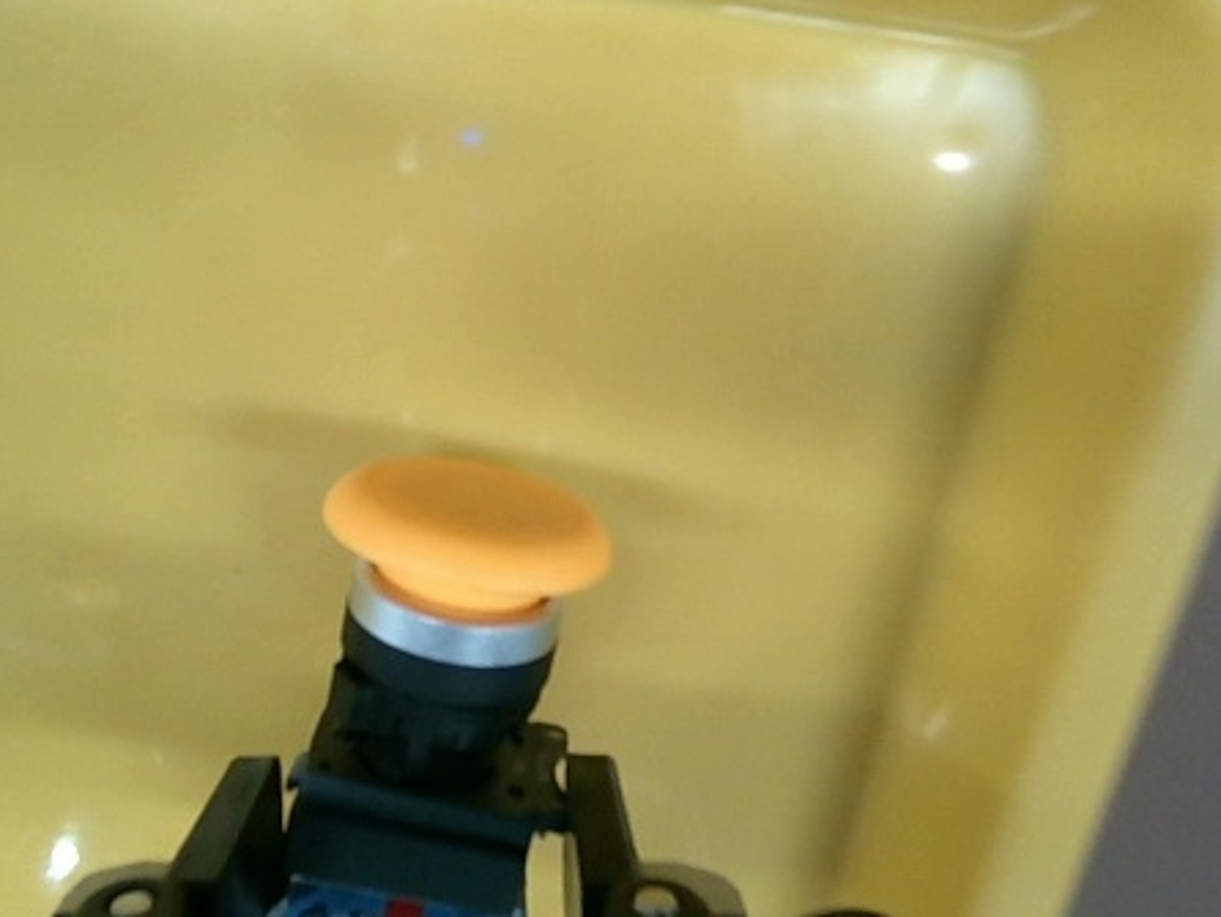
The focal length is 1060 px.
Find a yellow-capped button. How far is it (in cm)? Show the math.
Location: (469, 537)
Edge pixels: (338, 537), (609, 537)
Apparent size = 609 - 338 = 271 px
Actual size ≈ 3.7 cm
Depth = focal length × actual size / apparent size = 1060 × 3.7 / 271 = 14.5 cm
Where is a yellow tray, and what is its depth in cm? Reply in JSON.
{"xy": [808, 165], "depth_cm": 16.0}
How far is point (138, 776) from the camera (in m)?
0.196
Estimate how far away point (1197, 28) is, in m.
0.132
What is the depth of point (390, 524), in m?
0.139
